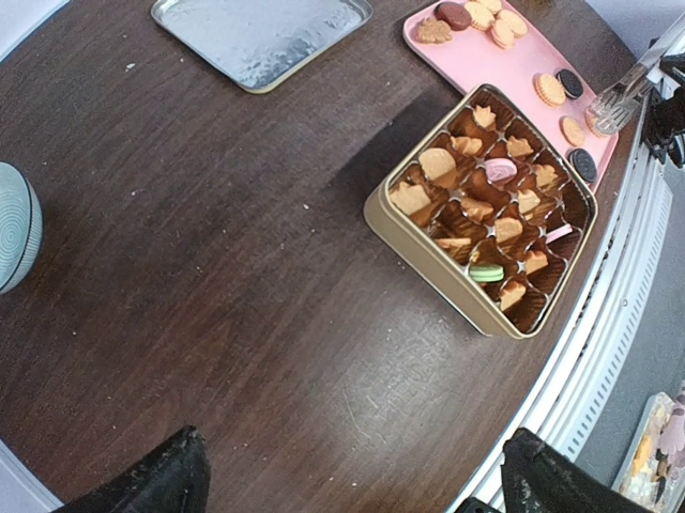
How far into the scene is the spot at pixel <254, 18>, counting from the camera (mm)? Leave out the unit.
311
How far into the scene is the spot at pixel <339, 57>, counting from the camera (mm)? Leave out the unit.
329
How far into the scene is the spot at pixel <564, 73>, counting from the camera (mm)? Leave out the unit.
396
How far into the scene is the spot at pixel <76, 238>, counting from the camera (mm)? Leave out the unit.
249
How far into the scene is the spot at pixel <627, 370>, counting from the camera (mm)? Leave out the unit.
372
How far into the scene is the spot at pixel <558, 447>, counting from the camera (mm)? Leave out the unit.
331
